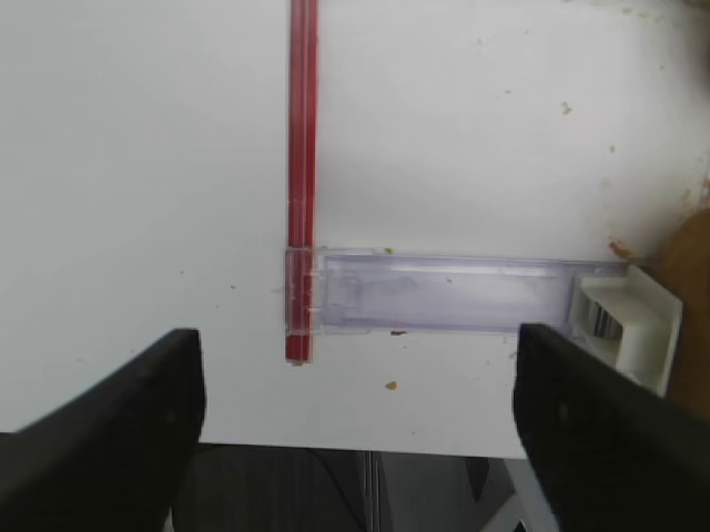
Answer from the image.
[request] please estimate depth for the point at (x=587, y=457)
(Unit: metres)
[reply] Roughly 0.088 metres.
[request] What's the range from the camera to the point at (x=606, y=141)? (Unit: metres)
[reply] It's about 0.212 metres away.
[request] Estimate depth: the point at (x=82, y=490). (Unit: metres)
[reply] 0.071 metres, roughly.
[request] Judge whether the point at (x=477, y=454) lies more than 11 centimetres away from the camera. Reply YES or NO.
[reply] YES
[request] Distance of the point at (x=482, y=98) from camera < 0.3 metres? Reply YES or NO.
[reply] YES
